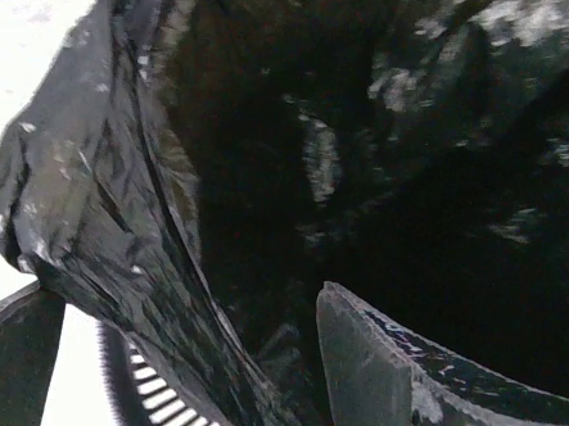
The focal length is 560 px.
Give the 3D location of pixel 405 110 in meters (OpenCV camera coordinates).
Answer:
(0.058, -0.050, 0.284)

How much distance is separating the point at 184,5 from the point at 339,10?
0.08m

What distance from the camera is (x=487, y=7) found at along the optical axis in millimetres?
249

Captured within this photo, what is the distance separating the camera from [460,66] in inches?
10.46

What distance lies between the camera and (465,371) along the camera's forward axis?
0.09 m

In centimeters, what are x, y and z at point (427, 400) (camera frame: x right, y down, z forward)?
(1.9, 2.6, 7.8)

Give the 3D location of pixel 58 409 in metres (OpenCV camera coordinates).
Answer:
(-0.215, 0.188, 0.498)

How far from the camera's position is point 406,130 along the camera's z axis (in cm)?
29.1

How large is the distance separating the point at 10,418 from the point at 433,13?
0.23 metres

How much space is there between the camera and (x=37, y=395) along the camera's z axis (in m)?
0.12

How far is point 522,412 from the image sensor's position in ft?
0.23

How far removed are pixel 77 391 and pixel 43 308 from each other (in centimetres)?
42.6

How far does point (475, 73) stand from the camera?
0.874ft

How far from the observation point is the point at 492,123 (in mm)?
282

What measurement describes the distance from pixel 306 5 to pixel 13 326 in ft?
0.58

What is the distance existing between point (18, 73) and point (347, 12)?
44.2 cm

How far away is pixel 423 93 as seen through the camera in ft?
0.91
